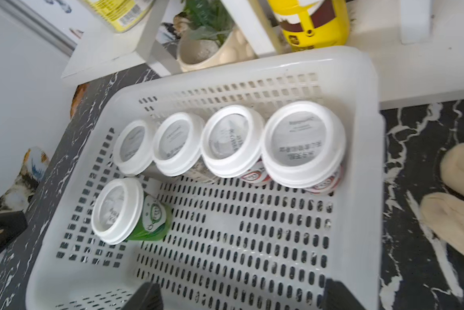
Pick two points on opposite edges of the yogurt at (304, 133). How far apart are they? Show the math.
Actual size ≈ 7.0 cm
Edge pixels: (299, 188), (308, 101)
Size in pixels = sqrt((308 - 299)^2 + (188 - 101)^2) = 87 px
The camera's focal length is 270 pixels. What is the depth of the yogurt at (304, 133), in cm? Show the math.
Depth = focal length * actual size / size in pixels = 270 * 7.0 / 87 = 21.7 cm
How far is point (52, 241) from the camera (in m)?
0.321
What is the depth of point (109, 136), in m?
0.384
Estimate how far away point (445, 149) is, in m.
0.242
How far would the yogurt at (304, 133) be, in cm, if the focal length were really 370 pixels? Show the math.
Depth = focal length * actual size / size in pixels = 370 * 7.0 / 87 = 29.8 cm
